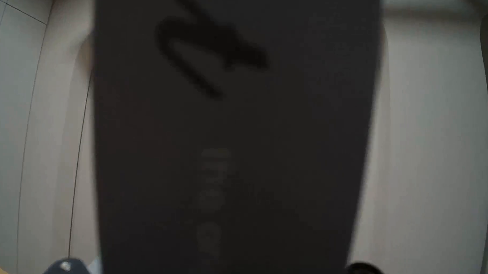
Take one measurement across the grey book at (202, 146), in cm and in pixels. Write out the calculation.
True span ≈ 5.7 cm
Edges: (94, 144), (367, 150)
Span in pixels = √((367 - 94)² + (150 - 144)²) = 273 px
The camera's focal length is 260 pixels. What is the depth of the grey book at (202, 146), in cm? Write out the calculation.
Depth = focal length · true span / span in pixels = 260 · 5.7 / 273 = 5.4 cm
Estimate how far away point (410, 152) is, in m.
1.083
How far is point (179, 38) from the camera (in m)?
0.052
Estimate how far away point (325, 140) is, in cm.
5.2
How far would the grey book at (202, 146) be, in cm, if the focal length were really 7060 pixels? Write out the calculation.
Depth = focal length · true span / span in pixels = 7060 · 5.7 / 273 = 147.4 cm
